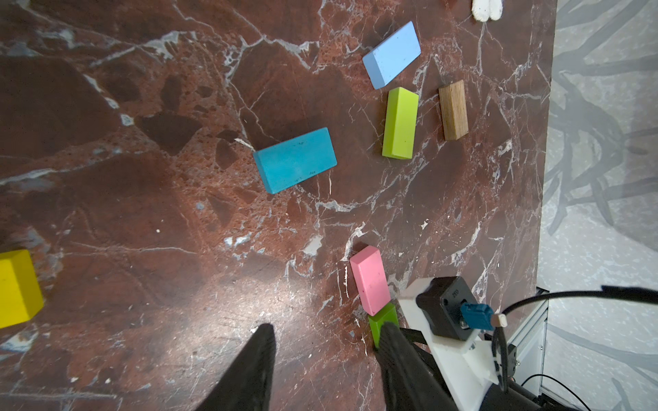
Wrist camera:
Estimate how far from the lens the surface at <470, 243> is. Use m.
About 0.355 m.
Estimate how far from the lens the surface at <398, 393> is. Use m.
About 0.072 m.
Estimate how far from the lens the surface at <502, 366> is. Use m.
About 0.156 m.
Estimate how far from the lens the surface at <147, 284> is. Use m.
About 0.144 m.
